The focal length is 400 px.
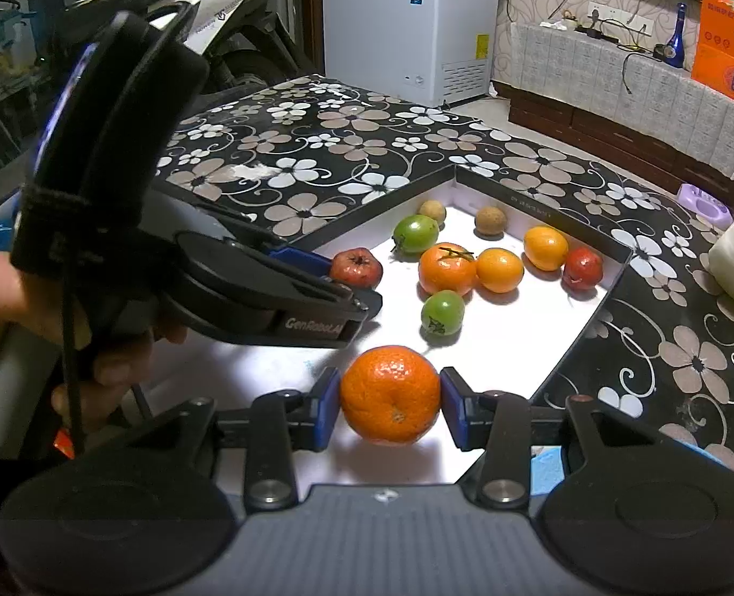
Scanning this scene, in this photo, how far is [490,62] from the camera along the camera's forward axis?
1871 mm

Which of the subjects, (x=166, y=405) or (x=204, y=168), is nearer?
(x=166, y=405)

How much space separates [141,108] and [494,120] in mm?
1972

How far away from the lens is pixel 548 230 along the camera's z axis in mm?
279

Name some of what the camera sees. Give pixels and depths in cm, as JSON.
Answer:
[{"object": "orange mandarin", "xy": [390, 393], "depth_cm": 13.3}]

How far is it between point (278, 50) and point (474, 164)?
1144 mm

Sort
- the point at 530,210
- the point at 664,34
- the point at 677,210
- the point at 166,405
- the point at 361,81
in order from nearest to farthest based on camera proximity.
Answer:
the point at 166,405 → the point at 530,210 → the point at 677,210 → the point at 664,34 → the point at 361,81

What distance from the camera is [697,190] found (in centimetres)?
113.0

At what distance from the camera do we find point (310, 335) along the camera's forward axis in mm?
148

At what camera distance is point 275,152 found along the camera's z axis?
1.500ft

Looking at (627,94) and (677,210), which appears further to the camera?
(627,94)

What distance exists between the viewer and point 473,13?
1544 millimetres

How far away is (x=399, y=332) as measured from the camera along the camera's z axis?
0.254 meters

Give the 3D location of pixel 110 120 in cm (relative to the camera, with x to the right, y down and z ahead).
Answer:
(-6.4, -4.3, 7.6)

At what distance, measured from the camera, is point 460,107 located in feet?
6.134

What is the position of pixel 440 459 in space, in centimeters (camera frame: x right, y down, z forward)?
(3.7, 8.4, 19.2)

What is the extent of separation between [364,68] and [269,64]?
80.1 centimetres

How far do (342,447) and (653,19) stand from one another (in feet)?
7.024
